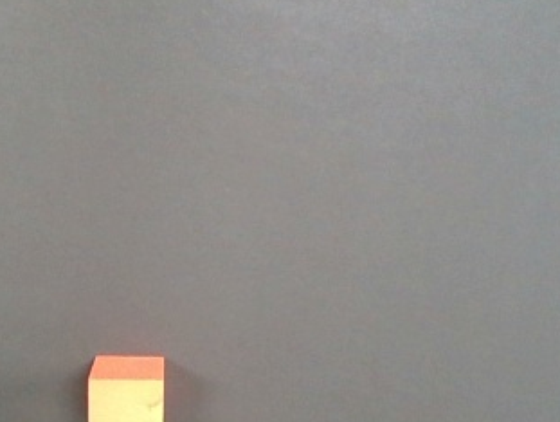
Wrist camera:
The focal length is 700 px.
### How far is the orange block at (128, 404) from me, looking through this camera? Answer in a sentence.
I'd say 533 mm.

### Determine whether the point at (265, 395) is located at a distance greater than 900 mm from the camera.
No

### what's the real distance the orange block at (128, 404) to the point at (49, 42)
Answer in a sentence.
That's roughly 299 mm.

### What is the depth value of the point at (49, 42)? Tell me briefly.
Maybe 555 mm.

